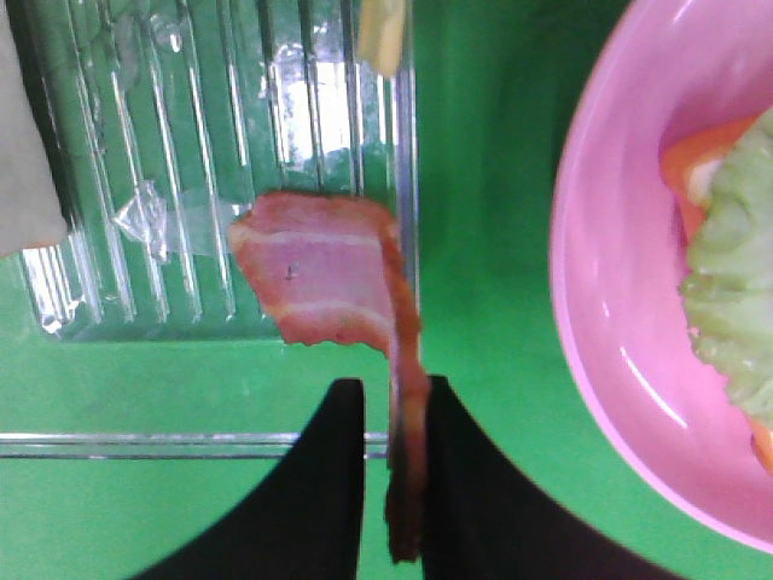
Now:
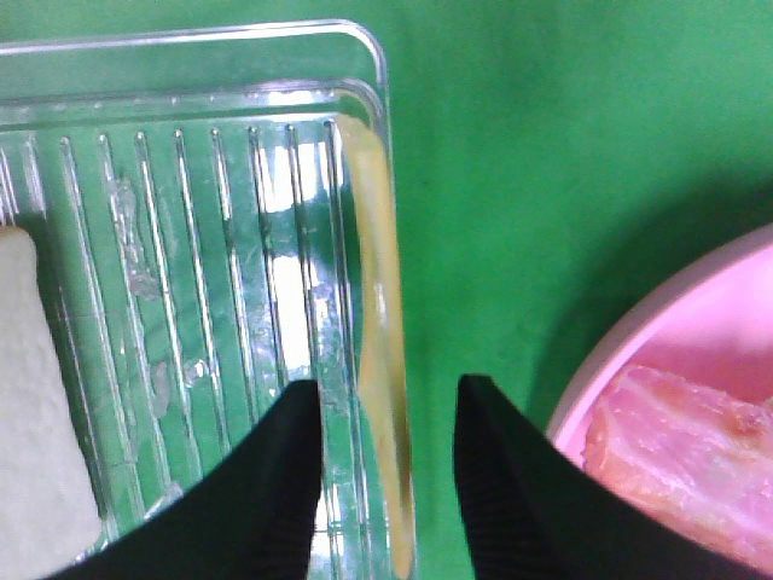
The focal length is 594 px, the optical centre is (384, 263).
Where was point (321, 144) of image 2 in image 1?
out of view
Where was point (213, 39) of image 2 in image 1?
out of view
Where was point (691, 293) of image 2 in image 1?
out of view
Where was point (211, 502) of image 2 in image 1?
on the gripper
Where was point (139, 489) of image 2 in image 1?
[107, 187]
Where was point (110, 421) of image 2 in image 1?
[71, 98]
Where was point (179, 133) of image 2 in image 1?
out of view
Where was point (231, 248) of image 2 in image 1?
out of view
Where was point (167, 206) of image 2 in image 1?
out of view
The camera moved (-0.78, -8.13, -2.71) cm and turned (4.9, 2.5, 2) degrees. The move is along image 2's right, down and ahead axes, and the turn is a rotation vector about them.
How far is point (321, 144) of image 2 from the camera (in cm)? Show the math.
In image 1: out of view, so can't triangulate
Estimated depth ≈ 17.4 cm
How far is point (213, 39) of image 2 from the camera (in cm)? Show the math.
In image 1: out of view, so can't triangulate
Estimated depth ≈ 16.6 cm
